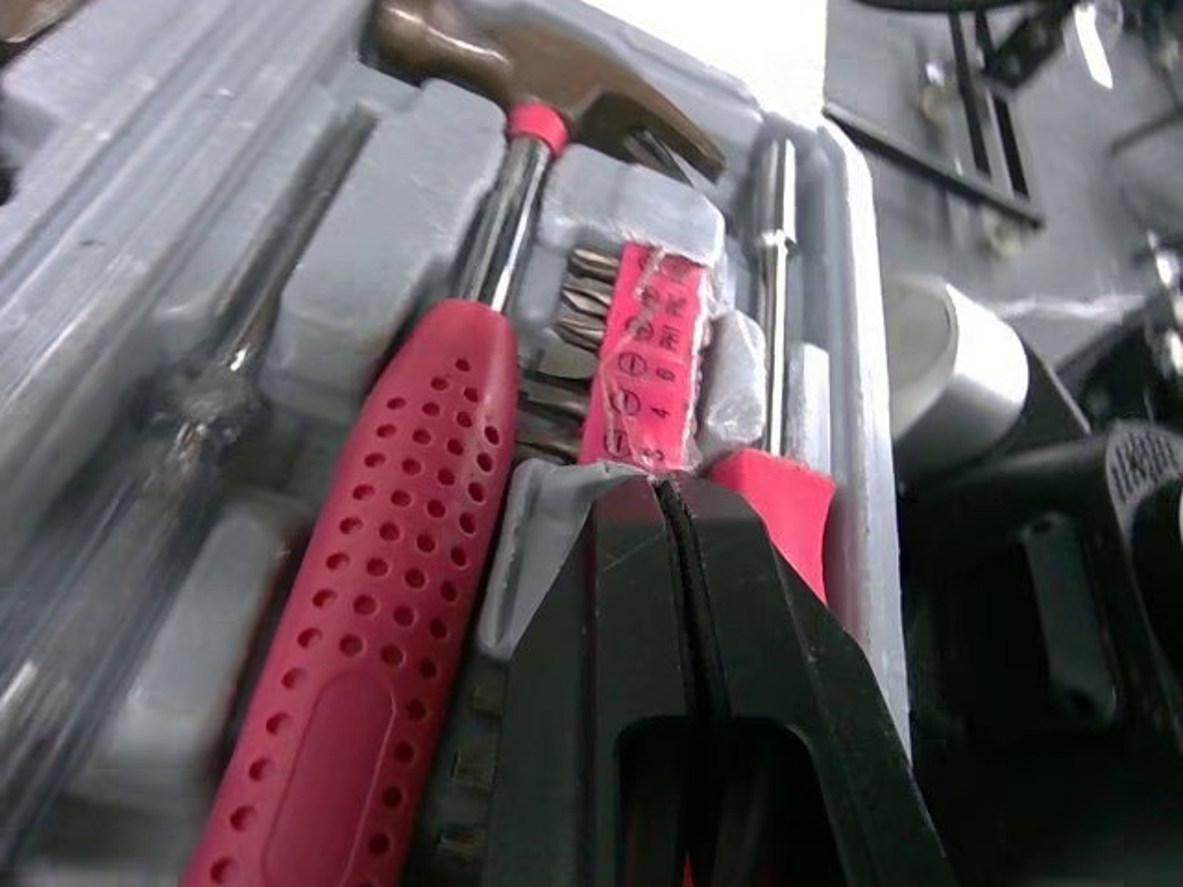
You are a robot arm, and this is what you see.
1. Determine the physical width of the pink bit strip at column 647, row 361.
1.7 cm
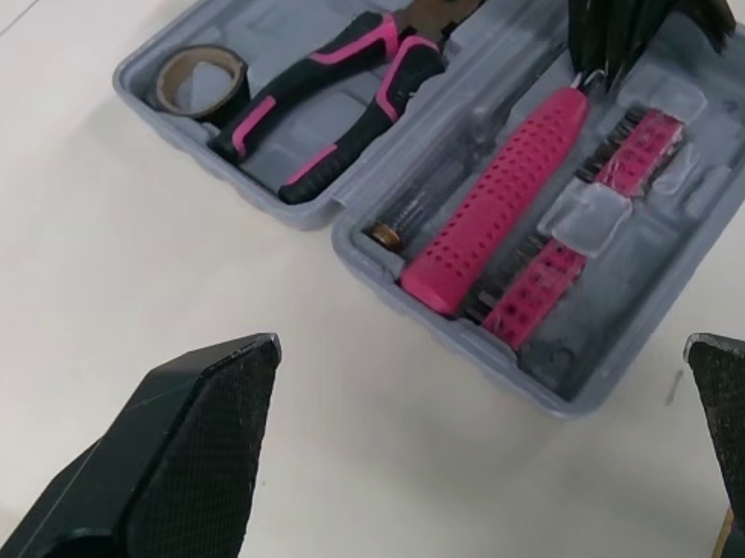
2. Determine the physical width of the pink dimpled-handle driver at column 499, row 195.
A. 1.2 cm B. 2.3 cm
B.
